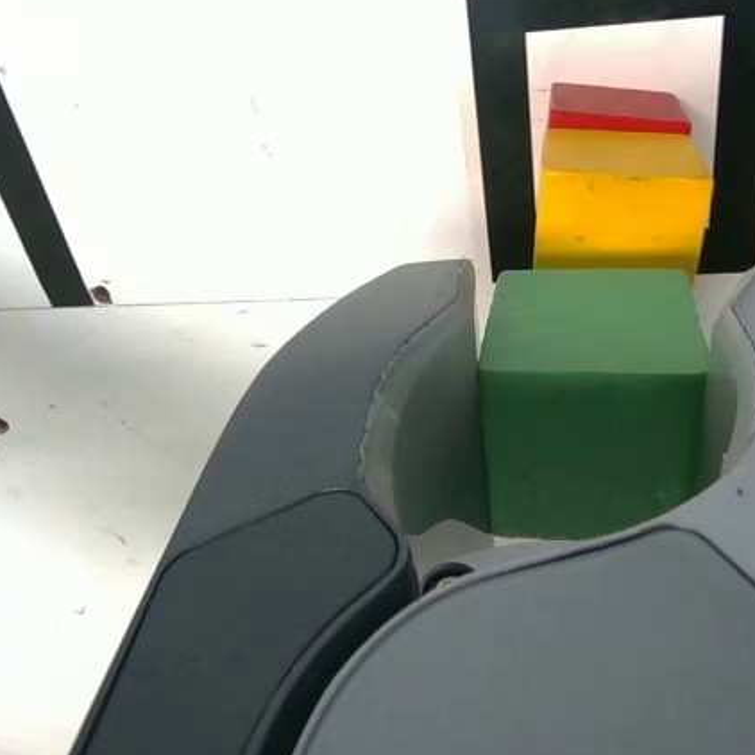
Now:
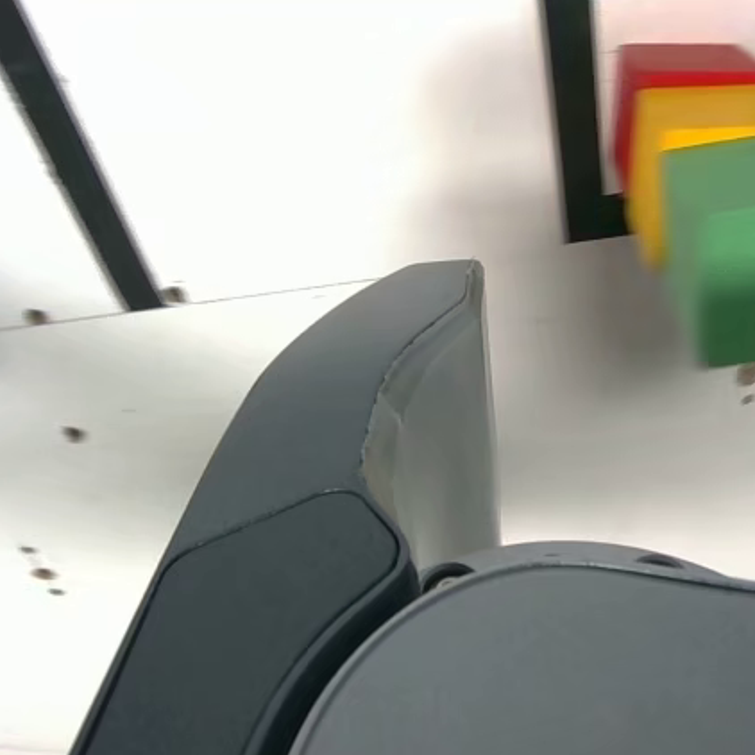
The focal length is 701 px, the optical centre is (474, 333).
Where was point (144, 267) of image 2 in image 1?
[69, 264]
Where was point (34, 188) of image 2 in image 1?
out of view
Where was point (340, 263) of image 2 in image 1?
[265, 280]
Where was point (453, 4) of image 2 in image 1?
[383, 28]
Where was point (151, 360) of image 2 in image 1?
[76, 358]
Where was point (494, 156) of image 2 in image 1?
[422, 186]
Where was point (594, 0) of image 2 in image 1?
[530, 36]
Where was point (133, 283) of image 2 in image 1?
[58, 279]
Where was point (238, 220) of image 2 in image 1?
[165, 227]
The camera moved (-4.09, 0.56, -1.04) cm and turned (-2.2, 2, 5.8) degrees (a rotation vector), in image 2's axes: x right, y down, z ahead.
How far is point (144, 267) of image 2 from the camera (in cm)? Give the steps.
In image 1: (69, 264)
Lens distortion: small
Corrected for the turn = (69, 264) rotated by (2.2, -2, -5.8) degrees = (28, 279)
Shift in x = 28 - 144 = -116 px
Pixels from centre = 28 - 474 = -446 px
Depth = (focal length × move right - pixels from centre × move ahead) / shift = (701 × (-4.09) - (-446) × (-1.04)) / (-116) = (-2867.09 - 463.84) / (-116) = -3330.93 / (-116) = 28.7 cm
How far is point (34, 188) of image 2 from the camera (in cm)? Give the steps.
In image 1: out of view, so can't triangulate
Estimated depth ≈ 26.8 cm
